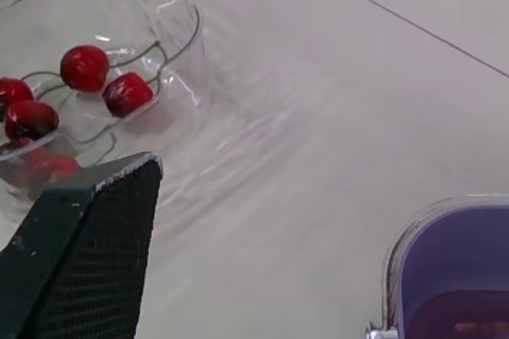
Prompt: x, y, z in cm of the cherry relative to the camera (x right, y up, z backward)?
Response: (-14.3, 3.9, -36.6)

